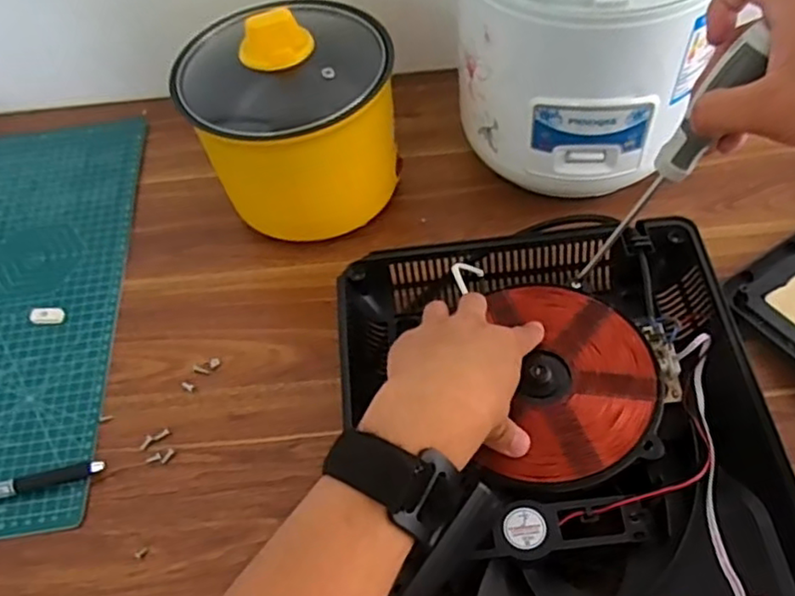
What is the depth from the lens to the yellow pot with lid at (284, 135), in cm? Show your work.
Edge pixels: (288, 0), (288, 242)
Physical span across the line of sight ~ 20.3 cm
Apparent span = 242 - 0 = 242 px
Focal length ~ 640 px
Depth = focal length * physical span / apparent span = 640 * 20.3 / 242 = 53.7 cm
